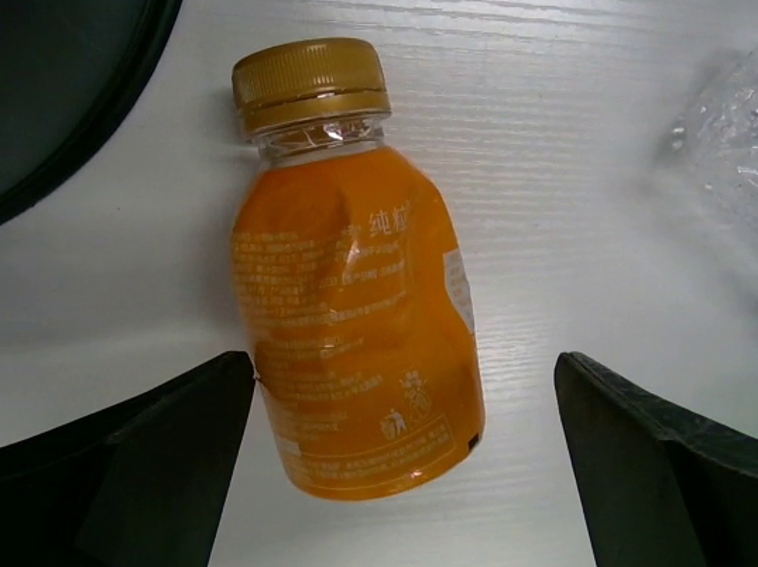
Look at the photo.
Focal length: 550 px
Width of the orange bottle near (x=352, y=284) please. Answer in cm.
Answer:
~6.2 cm
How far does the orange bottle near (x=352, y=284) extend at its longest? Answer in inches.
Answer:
~4.5 in
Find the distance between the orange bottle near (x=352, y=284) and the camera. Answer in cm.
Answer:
~13.2 cm
